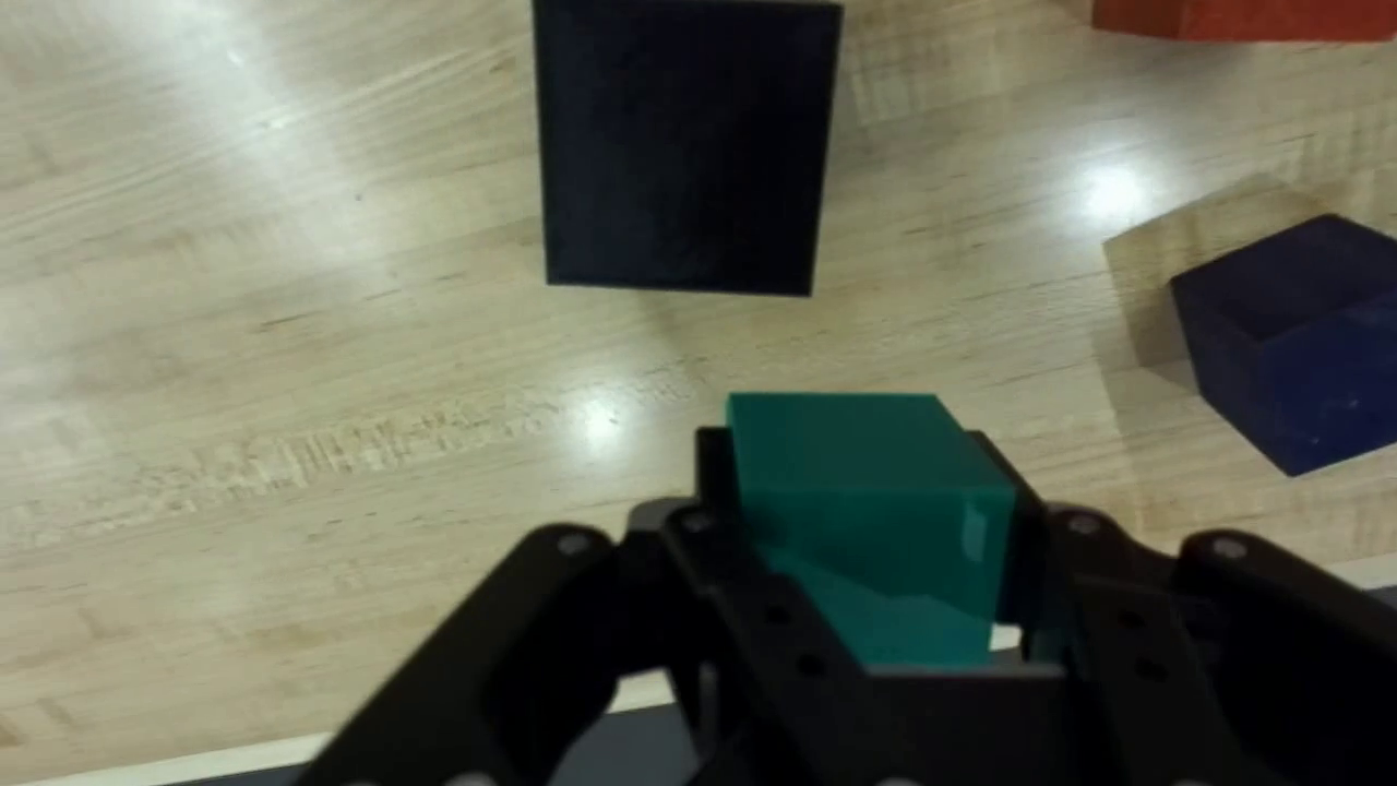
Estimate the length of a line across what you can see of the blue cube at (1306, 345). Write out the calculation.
Real size ≈ 7.4 cm
Opposite edges: (1272, 235), (1343, 460)
Apparent size = sqrt((1343 - 1272)^2 + (460 - 235)^2) = 236 px
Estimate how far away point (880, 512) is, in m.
0.132
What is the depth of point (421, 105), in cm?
25.0
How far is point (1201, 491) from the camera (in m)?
0.306
